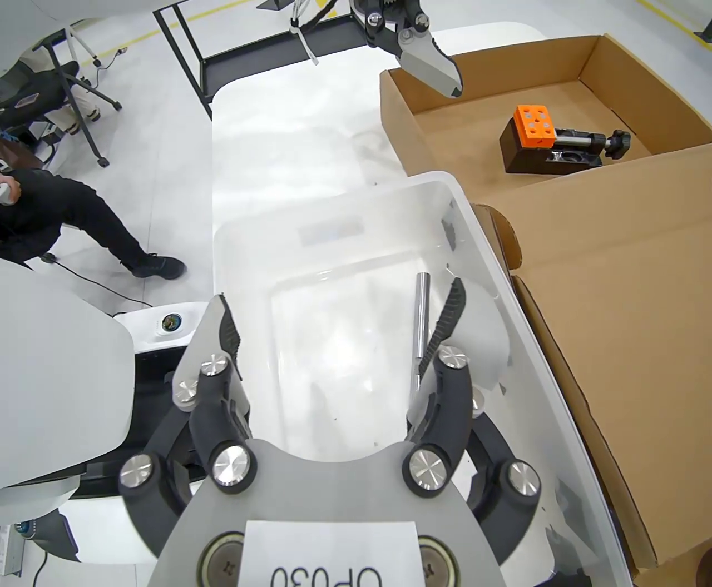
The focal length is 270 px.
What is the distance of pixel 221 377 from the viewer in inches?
3.22

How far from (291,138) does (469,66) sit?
0.253 meters

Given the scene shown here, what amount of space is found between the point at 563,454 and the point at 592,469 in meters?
0.015

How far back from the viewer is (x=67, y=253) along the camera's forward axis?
3.991 ft

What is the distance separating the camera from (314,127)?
377 mm

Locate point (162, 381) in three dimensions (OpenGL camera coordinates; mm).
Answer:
(-450, -253, -657)

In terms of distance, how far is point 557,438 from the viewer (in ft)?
0.440

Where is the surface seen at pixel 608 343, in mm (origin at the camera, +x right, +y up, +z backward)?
(192, -45, -175)

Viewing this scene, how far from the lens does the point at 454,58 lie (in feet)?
1.016

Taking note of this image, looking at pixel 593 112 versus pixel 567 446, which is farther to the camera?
pixel 593 112

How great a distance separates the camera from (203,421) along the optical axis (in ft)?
0.231

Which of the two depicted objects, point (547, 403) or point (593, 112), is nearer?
point (547, 403)

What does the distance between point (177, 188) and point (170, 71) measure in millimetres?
1128

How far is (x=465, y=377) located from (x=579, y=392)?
0.108 m

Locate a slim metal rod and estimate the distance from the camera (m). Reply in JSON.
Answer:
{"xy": [421, 312], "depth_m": 0.250}

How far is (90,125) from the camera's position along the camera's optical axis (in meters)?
1.641

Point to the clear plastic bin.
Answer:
[333, 207]

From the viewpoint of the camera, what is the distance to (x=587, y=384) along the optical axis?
166 millimetres

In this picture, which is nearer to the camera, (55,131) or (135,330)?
(135,330)
